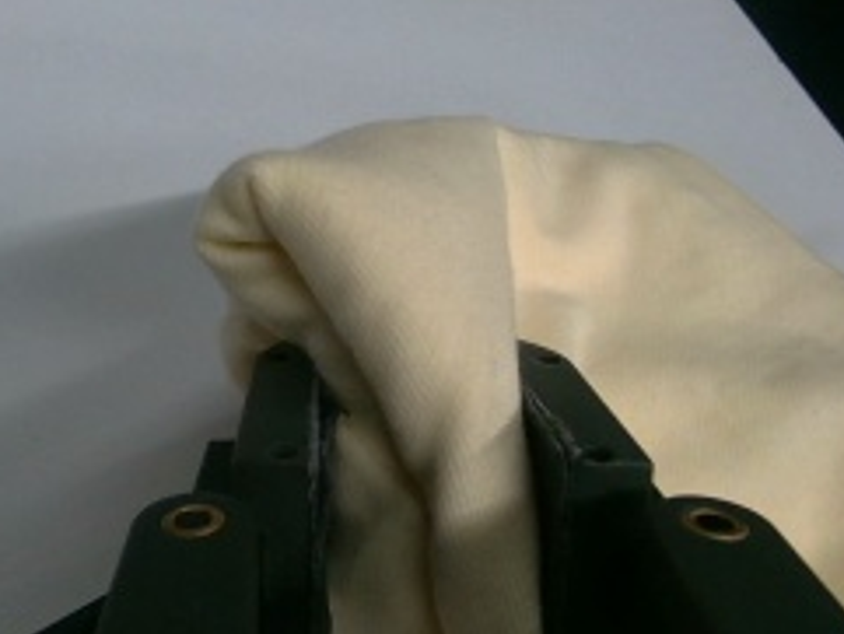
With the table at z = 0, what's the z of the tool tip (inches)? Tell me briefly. The tips are 2 in up.
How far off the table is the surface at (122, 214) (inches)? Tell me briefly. It's 0 in up.
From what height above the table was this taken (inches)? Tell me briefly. The camera is at 5 in.
